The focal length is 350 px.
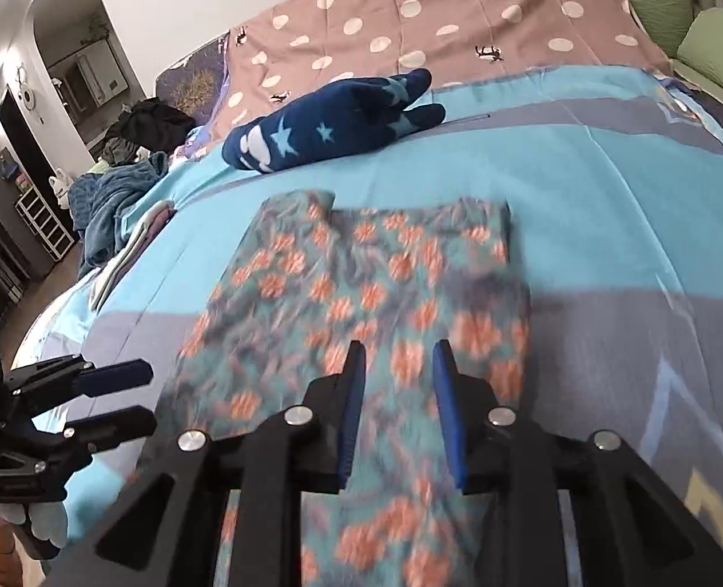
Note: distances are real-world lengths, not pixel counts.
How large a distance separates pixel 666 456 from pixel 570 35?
991 millimetres

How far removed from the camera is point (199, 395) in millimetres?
196

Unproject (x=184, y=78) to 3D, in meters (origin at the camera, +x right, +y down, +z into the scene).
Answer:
(-0.832, -0.932, 1.220)

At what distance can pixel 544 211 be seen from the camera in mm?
231

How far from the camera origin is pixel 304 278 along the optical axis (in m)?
0.256

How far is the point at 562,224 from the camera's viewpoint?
0.217 metres

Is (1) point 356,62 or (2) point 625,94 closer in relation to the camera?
(2) point 625,94

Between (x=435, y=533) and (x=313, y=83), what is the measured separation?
1040 millimetres

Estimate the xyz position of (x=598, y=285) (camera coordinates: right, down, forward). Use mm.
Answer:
(140, -2, 176)

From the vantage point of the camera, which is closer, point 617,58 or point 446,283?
point 446,283

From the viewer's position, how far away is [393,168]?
0.344 meters

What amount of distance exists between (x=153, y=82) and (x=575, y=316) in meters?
2.099

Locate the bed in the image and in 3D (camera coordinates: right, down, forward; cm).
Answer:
[652, 195], at (24.2, -7.7, 21.1)

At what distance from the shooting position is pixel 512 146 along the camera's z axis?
30.4 centimetres

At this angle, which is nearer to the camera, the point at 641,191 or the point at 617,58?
the point at 641,191

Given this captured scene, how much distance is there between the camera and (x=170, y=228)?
1.612ft

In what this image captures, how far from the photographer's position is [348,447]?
0.079 metres

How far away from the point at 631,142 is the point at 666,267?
7.93 inches
